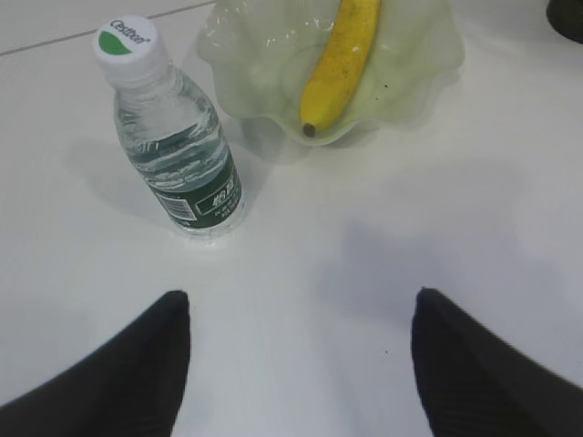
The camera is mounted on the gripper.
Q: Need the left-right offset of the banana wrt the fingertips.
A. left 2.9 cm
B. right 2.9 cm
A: B
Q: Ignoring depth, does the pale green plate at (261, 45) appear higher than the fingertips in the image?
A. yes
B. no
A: A
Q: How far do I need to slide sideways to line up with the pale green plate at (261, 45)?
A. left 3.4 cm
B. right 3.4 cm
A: A
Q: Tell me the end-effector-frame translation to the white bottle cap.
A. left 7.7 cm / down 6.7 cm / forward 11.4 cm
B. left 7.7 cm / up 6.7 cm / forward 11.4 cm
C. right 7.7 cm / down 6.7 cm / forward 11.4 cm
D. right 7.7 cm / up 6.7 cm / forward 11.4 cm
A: B
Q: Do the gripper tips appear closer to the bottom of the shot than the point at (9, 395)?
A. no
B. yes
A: A
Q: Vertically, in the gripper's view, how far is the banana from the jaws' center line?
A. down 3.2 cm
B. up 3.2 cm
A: B
